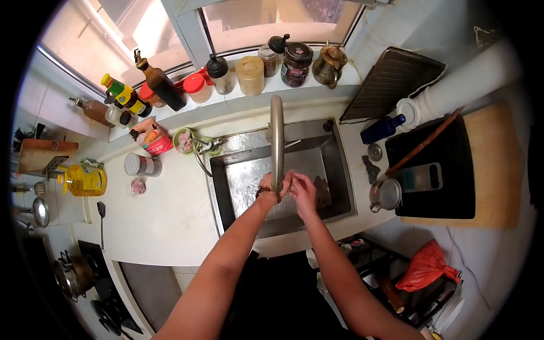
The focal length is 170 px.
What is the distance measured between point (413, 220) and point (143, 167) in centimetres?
133.3

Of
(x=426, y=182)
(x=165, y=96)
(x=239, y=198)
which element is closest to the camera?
(x=165, y=96)

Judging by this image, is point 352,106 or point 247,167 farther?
point 247,167

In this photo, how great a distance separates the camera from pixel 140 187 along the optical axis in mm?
601

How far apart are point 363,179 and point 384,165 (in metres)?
0.140

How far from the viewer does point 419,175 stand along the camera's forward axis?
0.534 metres

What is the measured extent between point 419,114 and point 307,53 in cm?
43.8

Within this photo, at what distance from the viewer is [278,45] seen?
1.371 feet

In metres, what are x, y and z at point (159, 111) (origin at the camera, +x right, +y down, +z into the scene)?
(-0.442, -0.205, 0.525)

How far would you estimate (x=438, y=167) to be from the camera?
44.3 cm

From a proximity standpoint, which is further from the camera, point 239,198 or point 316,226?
point 239,198

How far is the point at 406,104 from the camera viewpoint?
1.549ft

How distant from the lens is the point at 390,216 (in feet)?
2.312

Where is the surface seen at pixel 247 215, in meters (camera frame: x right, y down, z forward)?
(-0.070, 0.119, 0.409)

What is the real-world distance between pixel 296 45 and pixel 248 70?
0.546ft

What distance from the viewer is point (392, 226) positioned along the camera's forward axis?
88.8cm

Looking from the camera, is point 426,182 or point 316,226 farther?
point 426,182

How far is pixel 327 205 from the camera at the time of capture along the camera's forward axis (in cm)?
89.7

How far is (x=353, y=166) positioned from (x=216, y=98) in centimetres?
61.7

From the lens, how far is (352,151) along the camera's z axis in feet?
2.347

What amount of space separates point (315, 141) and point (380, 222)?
53.9 centimetres

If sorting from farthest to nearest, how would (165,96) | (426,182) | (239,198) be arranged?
(239,198) > (426,182) > (165,96)

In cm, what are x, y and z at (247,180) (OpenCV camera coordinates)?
(-15.0, 7.4, 89.4)
